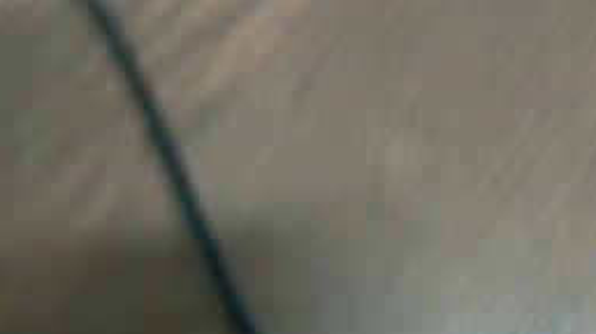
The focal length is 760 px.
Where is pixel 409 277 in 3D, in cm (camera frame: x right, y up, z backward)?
(3.3, -3.3, -22.0)

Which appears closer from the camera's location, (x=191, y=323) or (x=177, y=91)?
(x=191, y=323)

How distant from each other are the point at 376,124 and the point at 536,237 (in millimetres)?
59

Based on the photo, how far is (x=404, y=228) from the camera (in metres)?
0.23

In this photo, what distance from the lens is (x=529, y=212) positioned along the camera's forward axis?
8.90 inches

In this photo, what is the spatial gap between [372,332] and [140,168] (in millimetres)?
87

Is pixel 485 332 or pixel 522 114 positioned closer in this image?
pixel 485 332

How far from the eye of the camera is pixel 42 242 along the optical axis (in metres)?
0.23

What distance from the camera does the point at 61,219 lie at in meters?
0.23

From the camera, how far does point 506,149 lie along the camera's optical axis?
233mm

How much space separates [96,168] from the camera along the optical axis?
23.4 centimetres

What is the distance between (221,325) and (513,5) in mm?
139

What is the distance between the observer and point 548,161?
9.10 inches

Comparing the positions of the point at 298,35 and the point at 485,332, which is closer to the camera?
the point at 485,332

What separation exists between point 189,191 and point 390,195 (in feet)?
0.20

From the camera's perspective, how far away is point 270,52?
246 mm

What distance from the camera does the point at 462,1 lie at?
0.820ft

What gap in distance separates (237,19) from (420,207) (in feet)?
0.28

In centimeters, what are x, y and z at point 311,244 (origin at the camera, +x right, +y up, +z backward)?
(0.4, -2.3, -22.4)

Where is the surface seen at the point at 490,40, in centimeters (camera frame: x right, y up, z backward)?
(6.2, 4.0, -24.5)

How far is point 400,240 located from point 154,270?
2.90 inches
